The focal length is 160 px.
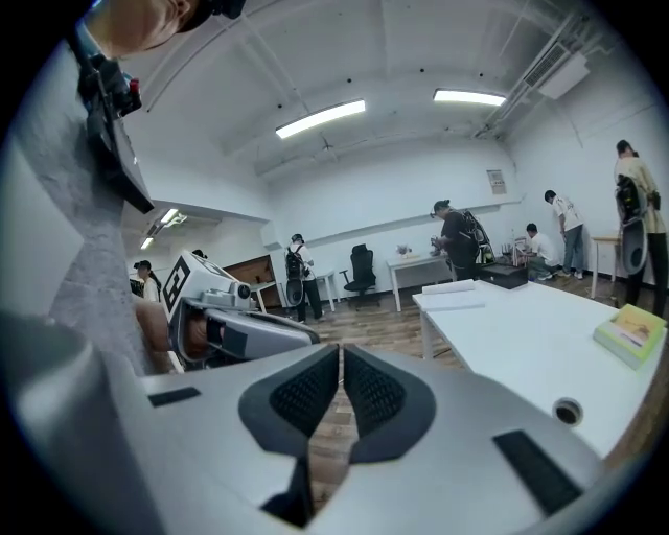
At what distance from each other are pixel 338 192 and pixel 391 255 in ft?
5.45

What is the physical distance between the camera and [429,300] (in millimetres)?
677

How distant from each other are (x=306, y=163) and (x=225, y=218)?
2778 mm

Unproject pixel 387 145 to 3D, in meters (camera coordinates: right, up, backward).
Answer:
(0.932, 2.454, -2.668)

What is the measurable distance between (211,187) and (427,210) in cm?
370.9

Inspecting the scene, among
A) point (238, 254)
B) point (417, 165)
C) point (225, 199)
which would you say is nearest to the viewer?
point (225, 199)

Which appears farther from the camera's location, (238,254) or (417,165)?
(238,254)

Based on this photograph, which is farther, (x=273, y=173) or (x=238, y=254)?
(x=238, y=254)

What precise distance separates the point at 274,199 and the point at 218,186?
143.4 cm

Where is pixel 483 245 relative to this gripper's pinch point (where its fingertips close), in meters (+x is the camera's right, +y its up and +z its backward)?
(1.691, 0.312, -1.381)

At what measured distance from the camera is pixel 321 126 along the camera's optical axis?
2.15 meters

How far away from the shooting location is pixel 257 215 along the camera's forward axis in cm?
282.2

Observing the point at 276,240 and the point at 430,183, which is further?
the point at 276,240

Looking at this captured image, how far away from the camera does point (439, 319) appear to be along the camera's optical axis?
520 millimetres

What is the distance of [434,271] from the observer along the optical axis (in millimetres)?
2895

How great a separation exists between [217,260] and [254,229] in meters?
1.67

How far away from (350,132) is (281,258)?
9.697 feet

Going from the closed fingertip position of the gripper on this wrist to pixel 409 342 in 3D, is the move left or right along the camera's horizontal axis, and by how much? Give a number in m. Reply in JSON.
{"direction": "right", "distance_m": 0.732}

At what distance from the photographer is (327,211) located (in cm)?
312.1

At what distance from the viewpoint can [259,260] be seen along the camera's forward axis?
3.60m

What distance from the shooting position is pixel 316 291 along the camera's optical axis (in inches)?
102.91

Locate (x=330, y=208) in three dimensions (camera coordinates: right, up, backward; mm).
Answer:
(-210, 1192, -3098)

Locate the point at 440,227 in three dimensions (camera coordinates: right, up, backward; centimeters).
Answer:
(195.4, 78.0, -276.2)

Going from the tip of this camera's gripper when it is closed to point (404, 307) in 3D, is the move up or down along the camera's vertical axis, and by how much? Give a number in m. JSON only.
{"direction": "down", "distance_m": 0.600}

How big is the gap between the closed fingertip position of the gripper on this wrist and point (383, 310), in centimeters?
253.3

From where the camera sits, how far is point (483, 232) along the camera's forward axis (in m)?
1.47

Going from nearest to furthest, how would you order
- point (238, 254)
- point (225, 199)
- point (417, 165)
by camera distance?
point (225, 199) < point (417, 165) < point (238, 254)
